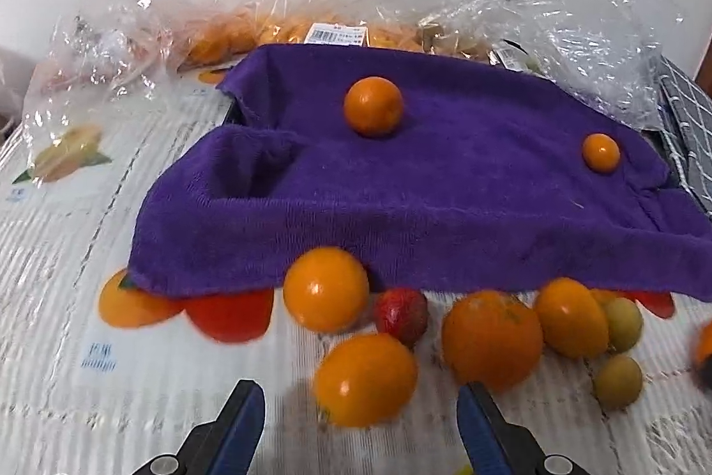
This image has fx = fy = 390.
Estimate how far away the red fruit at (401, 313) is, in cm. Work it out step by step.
Real span: about 2.2 cm
Edge pixels: (376, 300), (426, 326)
Apparent span = sqrt((426 - 376)^2 + (326 - 300)^2) = 56 px
Depth = focal length * real span / apparent span = 390 * 2.2 / 56 = 15.3 cm
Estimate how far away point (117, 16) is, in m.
0.23
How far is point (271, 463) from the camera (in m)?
0.13
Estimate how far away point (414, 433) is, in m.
0.14
